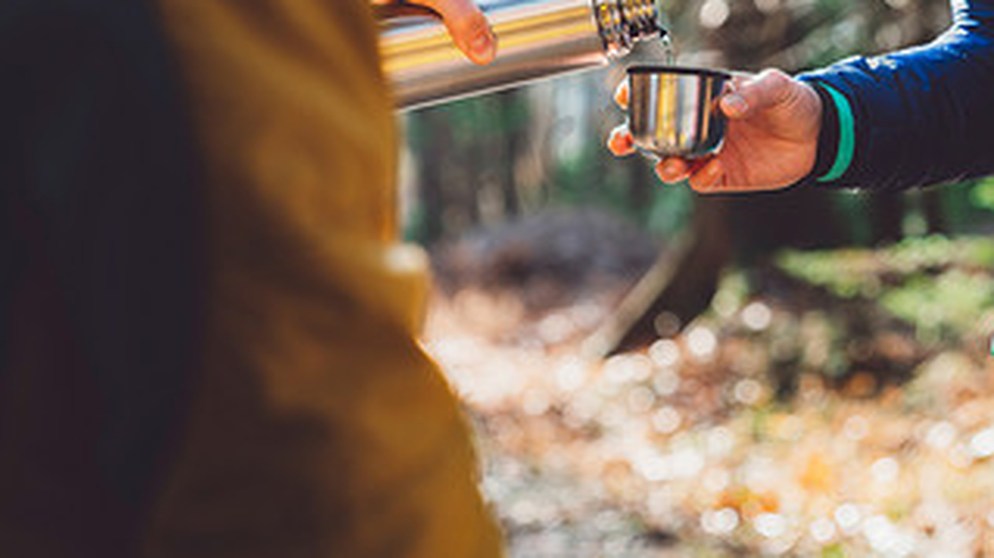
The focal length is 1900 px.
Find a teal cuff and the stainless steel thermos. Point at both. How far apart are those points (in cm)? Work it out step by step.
Teal cuff: pixel (842, 138), depth ~ 151.9 cm
Stainless steel thermos: pixel (521, 29), depth ~ 134.9 cm
Offset in the image plane ~ 25.4 cm
Depth offset = 151.9 - 134.9 = 17.0 cm
Total distance = sqrt(offset in the image plane**2 + depth offset**2) = sqrt(25.4**2 + 17.0**2) = 30.6 cm
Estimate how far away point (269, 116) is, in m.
0.92
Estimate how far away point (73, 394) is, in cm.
94.0
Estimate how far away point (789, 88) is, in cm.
150.8
